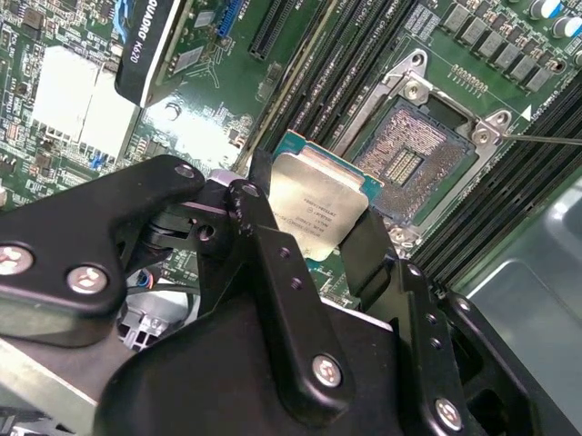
Q1. Which is closer to the camera if you compare the surface at (115, 97) and the surface at (166, 178)?
A1. The surface at (166, 178)

Q2. How far do you reckon the surface at (538, 172) is from the surface at (166, 178)?
A2. About 7.9 inches

Q3. From the camera, how far is the surface at (105, 141)?
A3. About 7.3 inches

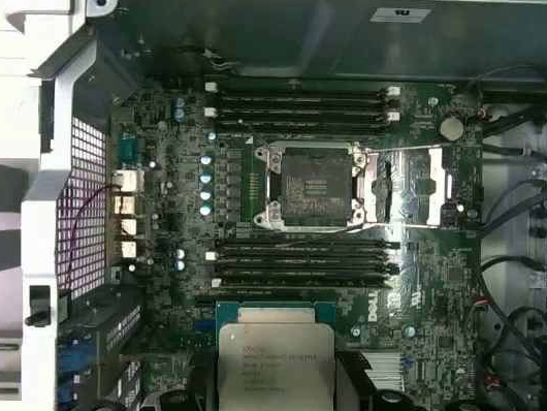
Q4. How far do you reckon the surface at (156, 196) is from the surface at (426, 209)?
A4. About 9.1 inches

Q5. From the camera, how far is the surface at (156, 196)?
A5. About 13.3 inches

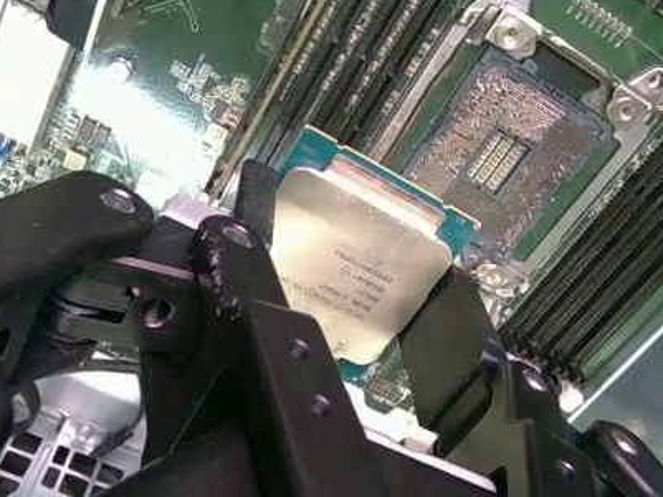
Q6. How far do you reckon the surface at (291, 2) is from the surface at (526, 441)?
A6. About 6.1 inches

Q7. From the camera, how far is the surface at (630, 294)?
A7. About 9.8 inches

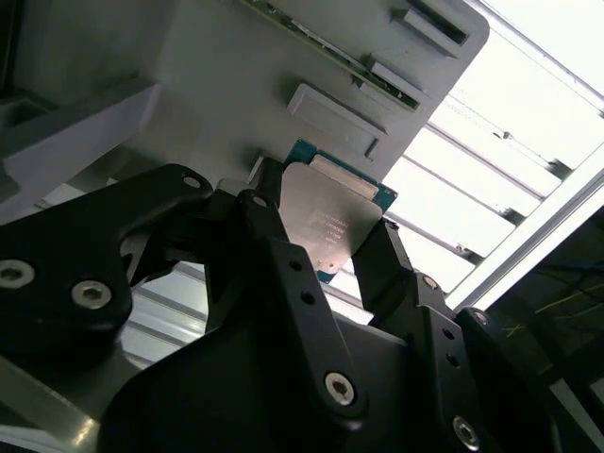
Q8. How far do you reckon the surface at (123, 31) is from the surface at (227, 174)?
A8. About 3.7 inches

Q9. From the camera, how far is the surface at (277, 297)?
A9. About 2.9 inches

